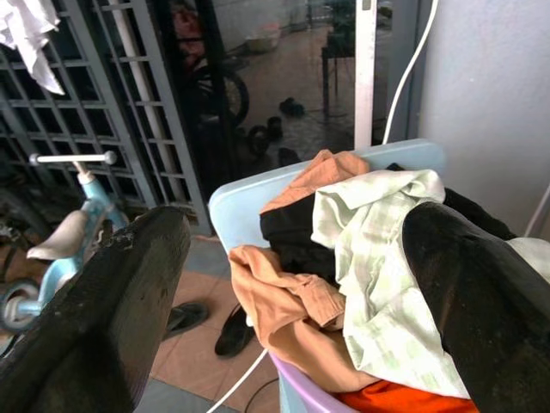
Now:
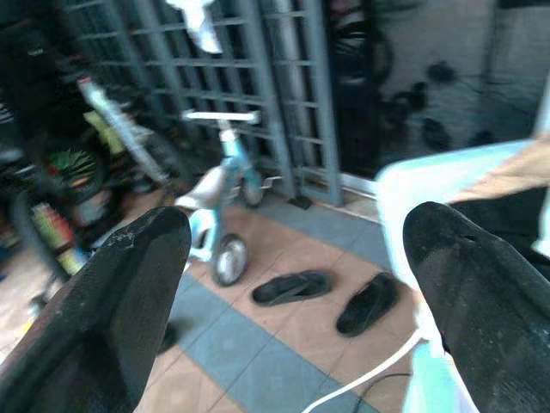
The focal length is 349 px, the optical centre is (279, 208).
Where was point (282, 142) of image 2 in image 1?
[145, 180]
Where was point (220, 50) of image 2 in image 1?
[62, 91]
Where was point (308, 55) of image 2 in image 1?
[159, 96]
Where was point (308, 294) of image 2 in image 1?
[186, 326]
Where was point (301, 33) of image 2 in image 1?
[150, 76]
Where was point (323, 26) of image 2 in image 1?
[169, 69]
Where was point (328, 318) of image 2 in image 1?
[208, 345]
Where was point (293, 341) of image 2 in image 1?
[175, 376]
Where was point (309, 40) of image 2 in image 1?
[158, 82]
